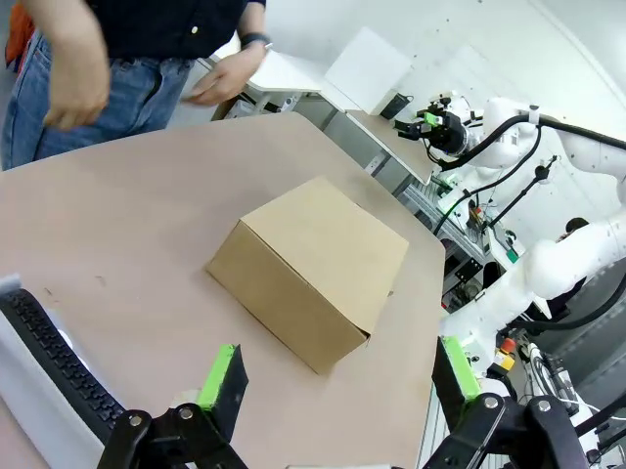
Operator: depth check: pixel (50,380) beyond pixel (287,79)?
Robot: Nope
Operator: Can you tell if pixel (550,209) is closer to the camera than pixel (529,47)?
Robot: Nope
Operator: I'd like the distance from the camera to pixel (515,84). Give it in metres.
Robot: That's 2.52 m.
